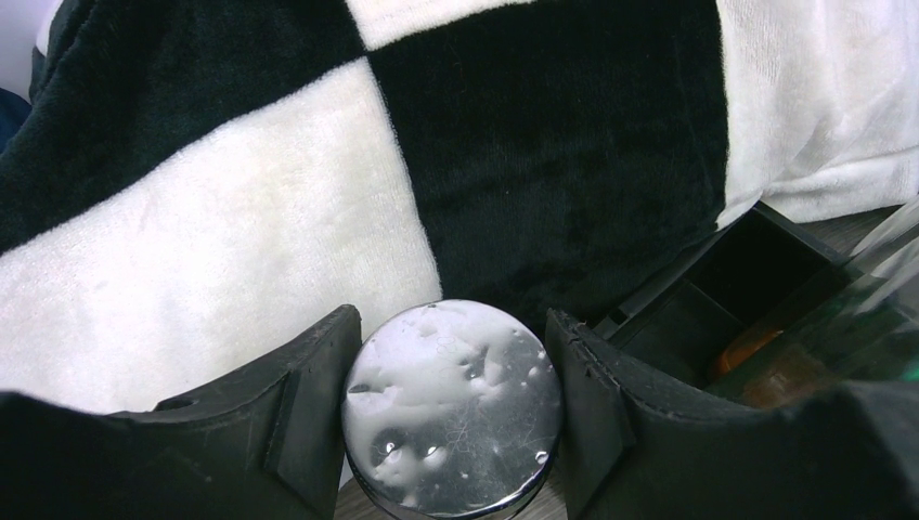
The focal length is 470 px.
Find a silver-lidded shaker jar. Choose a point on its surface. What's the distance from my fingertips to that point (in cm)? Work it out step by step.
Where the fingertips would meet: at (451, 319), depth ~ 14.9 cm
Silver-lidded shaker jar: at (453, 406), depth ~ 11.5 cm
Ahead = object depth - fingertip depth = 11.5 - 14.9 = -3.4 cm
Right of the fingertips ~ 0.1 cm
Down from the fingertips ~ 1.7 cm
Distance = sqrt(ahead**2 + right**2 + down**2) = sqrt((-3.4)**2 + 0.1**2 + 1.7**2) = 3.8 cm
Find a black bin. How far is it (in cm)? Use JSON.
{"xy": [749, 261], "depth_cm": 27.4}
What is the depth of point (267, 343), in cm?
15.2
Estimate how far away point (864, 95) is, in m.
0.222
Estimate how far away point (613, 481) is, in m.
0.085
